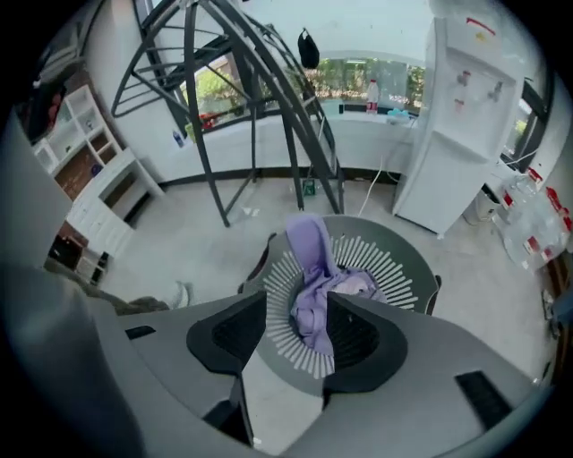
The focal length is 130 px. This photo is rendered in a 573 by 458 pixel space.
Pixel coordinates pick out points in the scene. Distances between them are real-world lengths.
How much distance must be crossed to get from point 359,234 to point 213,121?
5.181 feet

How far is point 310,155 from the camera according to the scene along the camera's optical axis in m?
0.335

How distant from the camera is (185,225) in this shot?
833 mm

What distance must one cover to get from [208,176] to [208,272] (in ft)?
1.465

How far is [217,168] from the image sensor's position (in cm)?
102.8

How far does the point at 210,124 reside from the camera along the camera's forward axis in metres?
1.022

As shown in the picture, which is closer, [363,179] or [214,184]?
[214,184]

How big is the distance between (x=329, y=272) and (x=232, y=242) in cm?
51.6

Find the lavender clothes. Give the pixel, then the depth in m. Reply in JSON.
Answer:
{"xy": [315, 282], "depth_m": 0.411}

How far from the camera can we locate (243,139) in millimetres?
779

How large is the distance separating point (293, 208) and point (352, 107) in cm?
80.0

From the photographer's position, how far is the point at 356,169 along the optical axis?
0.777m

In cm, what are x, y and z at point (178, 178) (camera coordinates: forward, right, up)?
(127.2, -135.6, 58.8)

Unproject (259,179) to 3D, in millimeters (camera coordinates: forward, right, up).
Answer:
(1001, -263, 378)

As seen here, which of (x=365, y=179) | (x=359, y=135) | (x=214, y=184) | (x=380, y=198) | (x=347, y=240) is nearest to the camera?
(x=347, y=240)

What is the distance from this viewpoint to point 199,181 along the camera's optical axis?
1221 millimetres

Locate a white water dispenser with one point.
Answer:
(467, 114)

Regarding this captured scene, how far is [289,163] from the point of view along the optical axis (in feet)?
2.792
